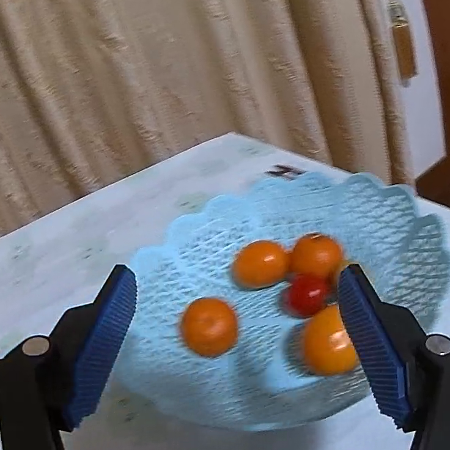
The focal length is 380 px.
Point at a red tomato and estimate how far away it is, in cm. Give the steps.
Location: (307, 293)
Edges: (299, 316), (312, 275)
Span in the image = sqrt((312 - 299)^2 + (316 - 275)^2) = 43 px
True span ≈ 2.7 cm
Depth = focal length * true span / span in the image = 380 * 2.7 / 43 = 23.9 cm
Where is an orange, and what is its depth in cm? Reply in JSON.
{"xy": [208, 323], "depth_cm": 21.5}
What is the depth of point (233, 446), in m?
0.166
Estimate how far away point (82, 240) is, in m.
0.439
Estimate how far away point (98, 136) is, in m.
0.769
